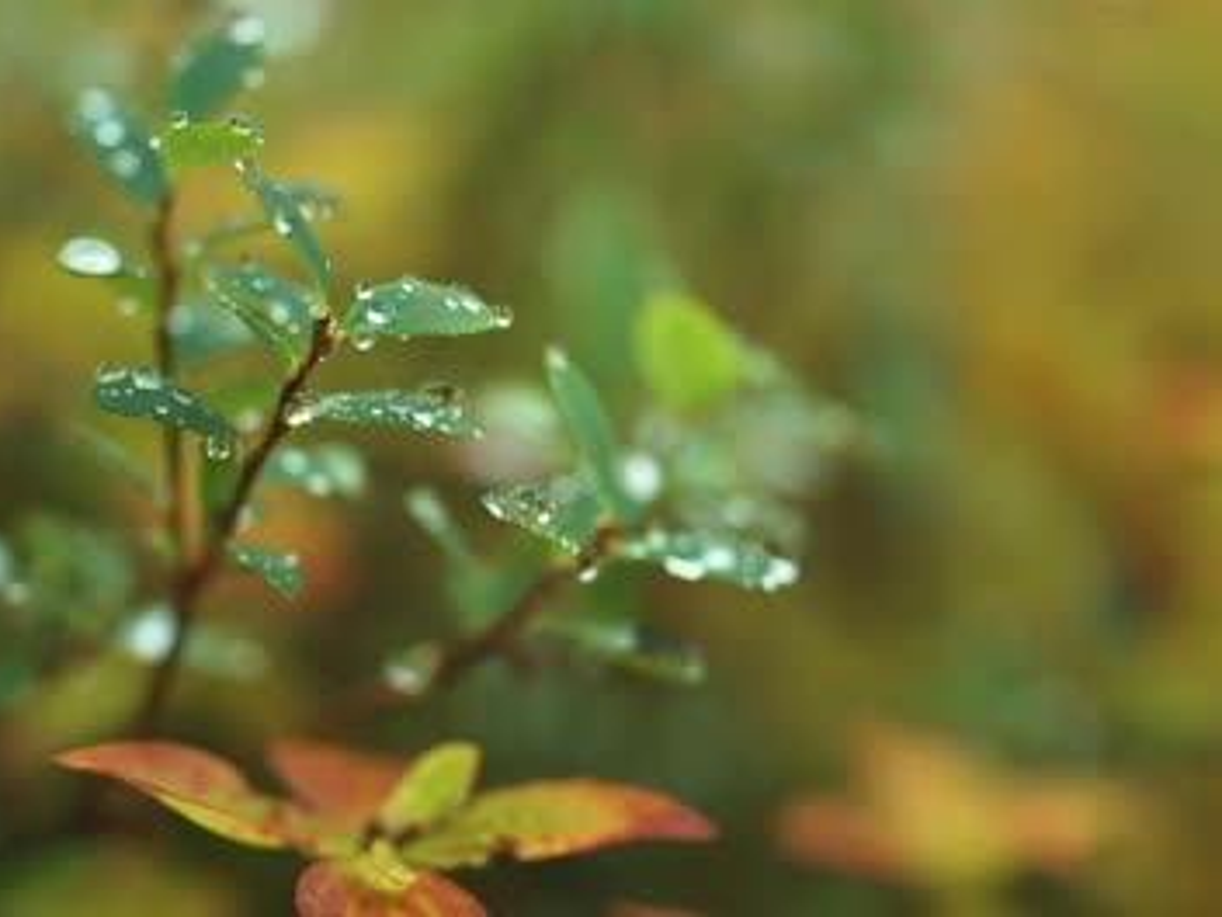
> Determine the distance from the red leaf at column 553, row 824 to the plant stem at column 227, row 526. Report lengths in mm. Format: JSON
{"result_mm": 46}
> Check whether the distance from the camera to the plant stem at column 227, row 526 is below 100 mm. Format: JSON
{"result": false}
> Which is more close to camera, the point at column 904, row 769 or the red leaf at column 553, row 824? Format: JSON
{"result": "red leaf at column 553, row 824"}
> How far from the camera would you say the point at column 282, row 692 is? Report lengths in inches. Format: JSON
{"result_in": 15.4}
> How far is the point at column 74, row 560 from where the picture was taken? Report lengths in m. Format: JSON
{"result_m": 0.320}
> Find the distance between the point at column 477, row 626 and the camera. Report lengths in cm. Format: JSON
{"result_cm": 30.8}
